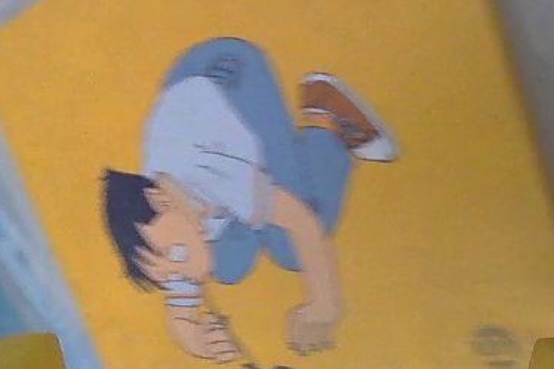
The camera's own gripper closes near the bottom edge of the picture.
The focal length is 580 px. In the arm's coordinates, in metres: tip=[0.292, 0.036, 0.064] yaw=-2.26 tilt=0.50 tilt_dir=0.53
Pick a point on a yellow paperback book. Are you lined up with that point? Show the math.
Yellow paperback book: pixel (408, 22)
Spot straight below the gripper: (388, 250)
Gap right in the image: about 0.003 m
Gap up in the image: about 0.052 m
Image right, in the arm's axes = (cos(yaw), sin(yaw)) = (cos(-2.26), sin(-2.26)) = (-0.636, -0.772)
Image up, in the arm's axes = (-sin(yaw), cos(yaw)) = (0.772, -0.636)
Move = gap right * image right + gap up * image up = 0.003 * (-0.636, -0.772) + 0.052 * (0.772, -0.636) = (0.038, -0.035) m
Target = tip + move = (0.292, 0.036) + (0.038, -0.035) = (0.330, 0.001) m
Length of the move = sqrt(0.038^2 + (-0.035)^2) = 0.052 m
Lined up (within 0.02 m)? 0.052 >= 0.02, so no
